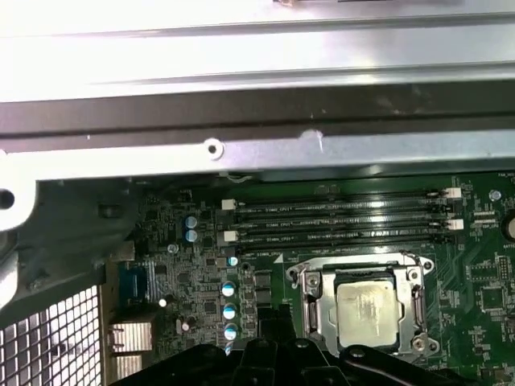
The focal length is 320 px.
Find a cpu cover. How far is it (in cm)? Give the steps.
Pixel: (319, 299)
Edges: (302, 314), (424, 306)
Size in pixels = sqrt((424 - 302)**2 + (314 - 306)**2) = 122 px
Actual size ~ 8.3 cm
Depth = focal length * actual size / size in pixels = 320 * 8.3 / 122 = 21.8 cm
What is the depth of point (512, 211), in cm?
22.2
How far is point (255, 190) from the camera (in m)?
0.221
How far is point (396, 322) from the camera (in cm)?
21.2
